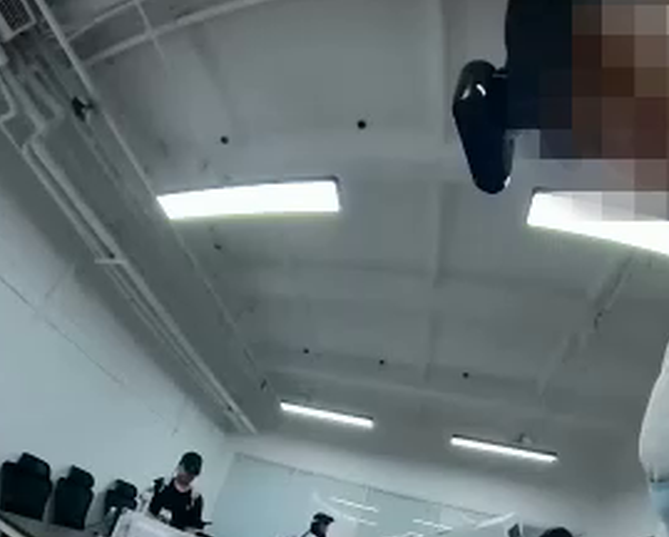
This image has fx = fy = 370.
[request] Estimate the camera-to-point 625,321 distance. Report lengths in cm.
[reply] About 316 centimeters.
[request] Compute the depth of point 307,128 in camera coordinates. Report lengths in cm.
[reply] About 279 centimeters.
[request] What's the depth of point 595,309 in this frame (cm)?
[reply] About 320 centimeters.
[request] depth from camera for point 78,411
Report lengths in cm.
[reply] About 280 centimeters.
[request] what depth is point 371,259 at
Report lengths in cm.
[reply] About 359 centimeters.
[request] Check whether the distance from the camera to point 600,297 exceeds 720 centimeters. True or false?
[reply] False.
